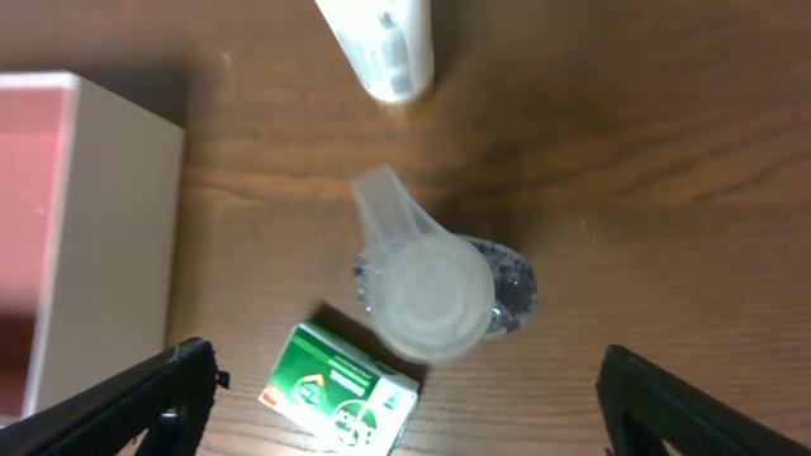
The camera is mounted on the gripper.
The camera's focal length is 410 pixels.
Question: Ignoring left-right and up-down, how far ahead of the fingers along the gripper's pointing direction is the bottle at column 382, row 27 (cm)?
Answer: approximately 14.1 cm

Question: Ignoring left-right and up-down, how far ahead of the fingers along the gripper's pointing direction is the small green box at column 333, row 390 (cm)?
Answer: approximately 11.3 cm

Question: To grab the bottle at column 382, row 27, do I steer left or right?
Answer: left

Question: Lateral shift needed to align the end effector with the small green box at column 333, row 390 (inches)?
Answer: 1.6 in left

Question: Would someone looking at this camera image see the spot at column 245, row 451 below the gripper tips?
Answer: yes

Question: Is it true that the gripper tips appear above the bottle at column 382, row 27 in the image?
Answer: no

